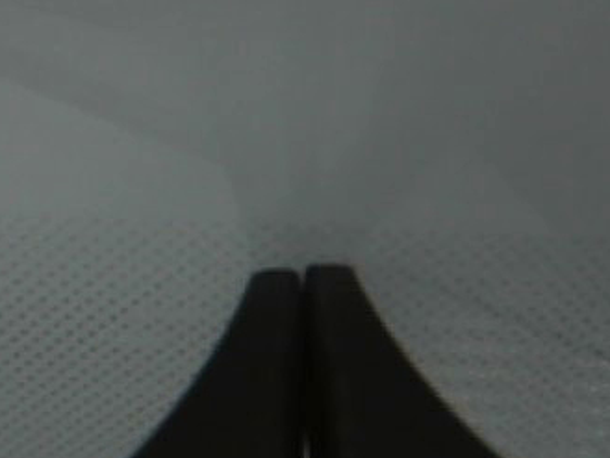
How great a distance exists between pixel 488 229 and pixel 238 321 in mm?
36

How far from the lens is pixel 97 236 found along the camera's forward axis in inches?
4.61

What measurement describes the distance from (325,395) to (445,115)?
3.8 centimetres

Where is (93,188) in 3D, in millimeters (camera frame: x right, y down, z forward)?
(-26, -5, 113)

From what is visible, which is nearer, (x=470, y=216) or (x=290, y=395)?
(x=290, y=395)

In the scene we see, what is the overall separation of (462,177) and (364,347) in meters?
0.029

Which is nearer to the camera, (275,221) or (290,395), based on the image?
(290,395)

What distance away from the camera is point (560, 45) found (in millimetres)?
105

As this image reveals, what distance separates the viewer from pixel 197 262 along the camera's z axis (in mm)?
120

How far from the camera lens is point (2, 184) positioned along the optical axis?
11.2 centimetres

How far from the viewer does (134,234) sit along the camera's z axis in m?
0.117

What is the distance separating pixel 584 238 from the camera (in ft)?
0.393

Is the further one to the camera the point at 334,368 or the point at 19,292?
the point at 19,292

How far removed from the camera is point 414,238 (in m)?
0.119

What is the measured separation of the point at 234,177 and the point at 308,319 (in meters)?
0.021

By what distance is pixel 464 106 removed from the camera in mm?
109

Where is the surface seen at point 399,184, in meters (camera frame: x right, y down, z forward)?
(0.012, -0.006, 0.115)

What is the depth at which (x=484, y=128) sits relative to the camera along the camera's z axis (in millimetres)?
111

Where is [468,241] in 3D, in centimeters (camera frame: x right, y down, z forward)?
(2.1, 0.2, 12.0)

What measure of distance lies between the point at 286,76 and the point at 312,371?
34 mm

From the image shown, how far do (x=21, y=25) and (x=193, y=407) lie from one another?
0.047 metres
